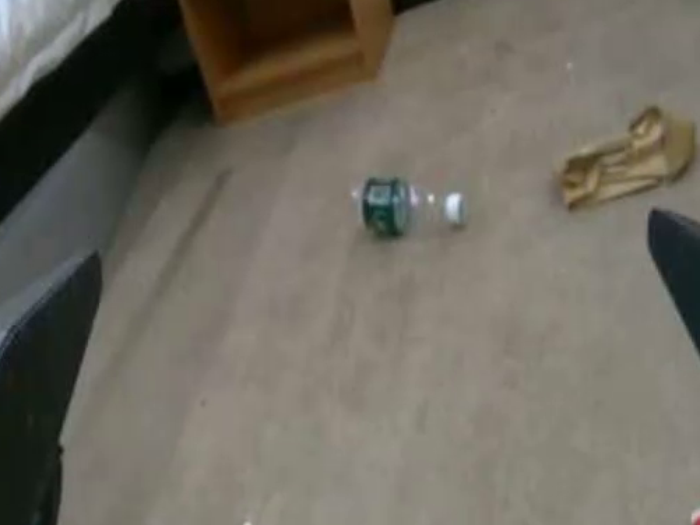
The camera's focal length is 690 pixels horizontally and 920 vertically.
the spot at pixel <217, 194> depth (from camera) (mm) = 1368
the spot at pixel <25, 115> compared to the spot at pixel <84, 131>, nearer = spot at pixel <25, 115>
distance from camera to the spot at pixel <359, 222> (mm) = 1110
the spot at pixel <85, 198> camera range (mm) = 1312
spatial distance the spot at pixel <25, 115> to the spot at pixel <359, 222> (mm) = 588
